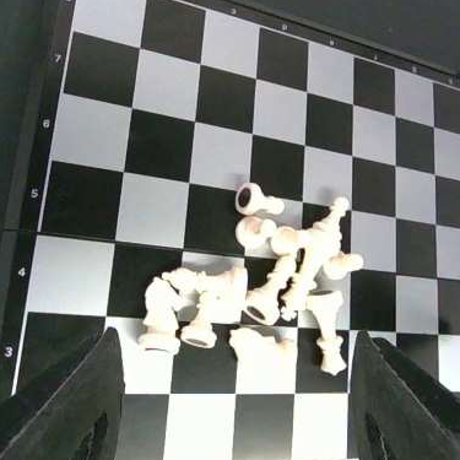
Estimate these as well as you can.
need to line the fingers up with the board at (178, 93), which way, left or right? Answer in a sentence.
Relative to the gripper, the board at (178, 93) is on the left.
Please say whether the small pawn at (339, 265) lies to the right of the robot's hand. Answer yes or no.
yes
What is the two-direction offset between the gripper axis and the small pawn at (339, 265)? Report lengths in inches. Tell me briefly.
You'd move 2.0 inches to the right and 2.7 inches down.
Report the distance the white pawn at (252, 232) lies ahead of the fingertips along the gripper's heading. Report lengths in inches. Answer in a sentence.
The along-axis distance from the fingertips to the white pawn at (252, 232) works out to 5.0 inches.
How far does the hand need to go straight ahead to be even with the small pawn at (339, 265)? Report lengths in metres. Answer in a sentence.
Depth-wise, along the approach, the small pawn at (339, 265) lies in front of the fingers by 0.137 metres.
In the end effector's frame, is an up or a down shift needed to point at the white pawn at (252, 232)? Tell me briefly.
It's down in the gripper's frame.
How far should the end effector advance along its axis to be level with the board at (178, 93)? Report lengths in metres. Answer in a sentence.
Ignoring sideways offset, the board at (178, 93) is ahead of the fingertips along the tool axis by 0.165 metres.
